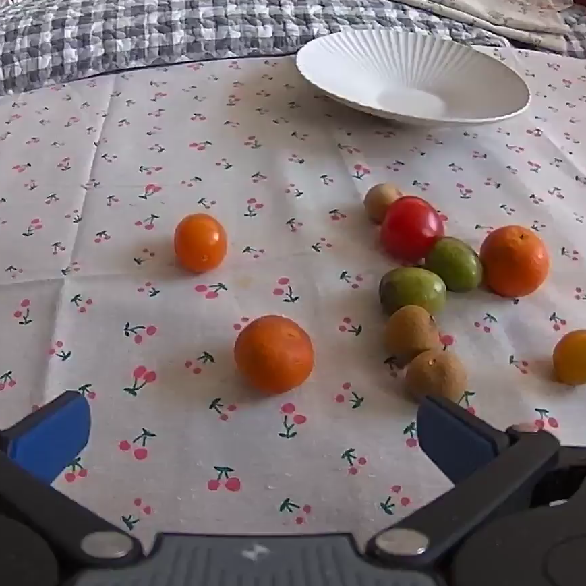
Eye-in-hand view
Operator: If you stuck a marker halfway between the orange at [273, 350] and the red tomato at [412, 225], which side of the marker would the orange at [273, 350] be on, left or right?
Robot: Left.
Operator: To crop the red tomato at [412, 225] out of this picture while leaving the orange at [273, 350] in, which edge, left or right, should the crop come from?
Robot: Right.
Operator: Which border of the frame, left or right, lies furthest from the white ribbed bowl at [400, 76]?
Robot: Left.
